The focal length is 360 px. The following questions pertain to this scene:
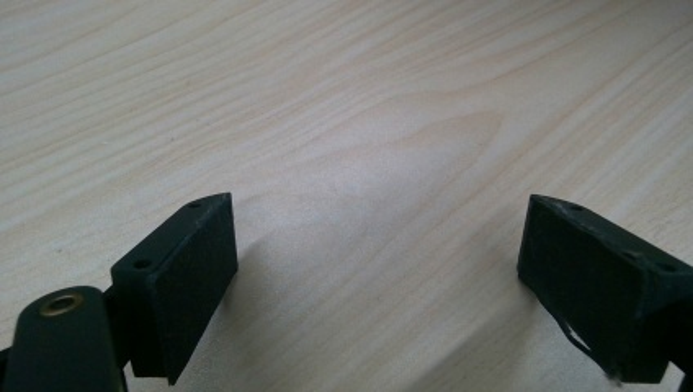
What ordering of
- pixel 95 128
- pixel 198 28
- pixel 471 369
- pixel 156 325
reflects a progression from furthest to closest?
pixel 198 28 > pixel 95 128 > pixel 471 369 > pixel 156 325

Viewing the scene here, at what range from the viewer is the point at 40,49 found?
148 mm

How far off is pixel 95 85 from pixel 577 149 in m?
0.180

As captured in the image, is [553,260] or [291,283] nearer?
[553,260]

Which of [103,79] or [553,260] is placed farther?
[103,79]

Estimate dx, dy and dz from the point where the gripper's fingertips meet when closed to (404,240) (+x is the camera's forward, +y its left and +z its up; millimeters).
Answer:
(-7, -8, -6)

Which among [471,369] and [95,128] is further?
[95,128]

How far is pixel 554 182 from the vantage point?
0.115 meters

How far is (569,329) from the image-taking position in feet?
0.304

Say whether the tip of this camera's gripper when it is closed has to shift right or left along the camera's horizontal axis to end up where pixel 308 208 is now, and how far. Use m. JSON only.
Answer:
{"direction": "left", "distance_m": 0.022}

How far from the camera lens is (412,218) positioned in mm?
110

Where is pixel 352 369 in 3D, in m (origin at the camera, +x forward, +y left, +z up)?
(0.091, -0.001, -0.045)

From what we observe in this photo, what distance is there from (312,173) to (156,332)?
68 mm

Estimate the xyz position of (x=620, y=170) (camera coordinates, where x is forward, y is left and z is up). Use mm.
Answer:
(116, -91, 8)

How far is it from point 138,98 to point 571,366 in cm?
16.5

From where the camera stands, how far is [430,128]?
0.125 m

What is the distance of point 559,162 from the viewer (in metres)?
0.118

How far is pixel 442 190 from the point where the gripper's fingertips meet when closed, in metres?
0.023

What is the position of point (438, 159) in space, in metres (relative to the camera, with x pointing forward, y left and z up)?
(0.119, -0.031, 0.012)

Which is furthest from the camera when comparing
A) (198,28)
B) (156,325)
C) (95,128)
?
(198,28)

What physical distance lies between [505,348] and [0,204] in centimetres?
16.0

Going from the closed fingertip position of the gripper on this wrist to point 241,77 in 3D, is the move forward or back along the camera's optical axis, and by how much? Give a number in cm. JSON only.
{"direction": "forward", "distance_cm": 2.5}

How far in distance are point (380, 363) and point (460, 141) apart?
0.076 m

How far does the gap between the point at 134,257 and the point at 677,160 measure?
16.0cm

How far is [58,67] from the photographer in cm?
14.3

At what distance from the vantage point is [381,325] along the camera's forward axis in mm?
95

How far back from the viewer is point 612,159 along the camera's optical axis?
0.119 meters
